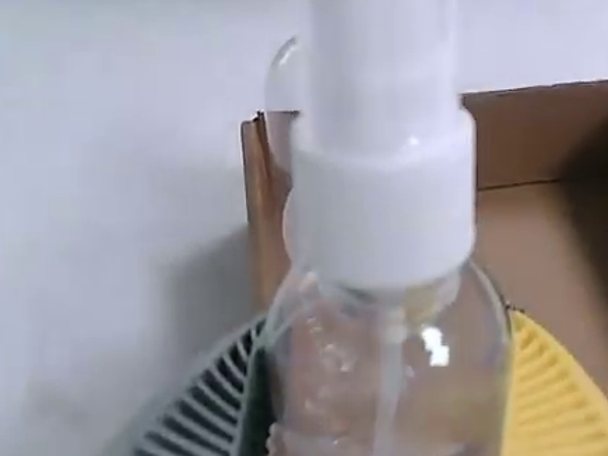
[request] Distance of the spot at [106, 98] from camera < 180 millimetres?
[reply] no
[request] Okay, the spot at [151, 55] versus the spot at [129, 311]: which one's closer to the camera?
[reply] the spot at [129, 311]
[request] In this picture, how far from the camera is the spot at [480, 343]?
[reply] 93 millimetres
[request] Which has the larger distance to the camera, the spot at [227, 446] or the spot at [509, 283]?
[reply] the spot at [509, 283]
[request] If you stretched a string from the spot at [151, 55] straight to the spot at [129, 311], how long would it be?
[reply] 154 millimetres
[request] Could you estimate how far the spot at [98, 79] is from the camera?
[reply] 326 millimetres
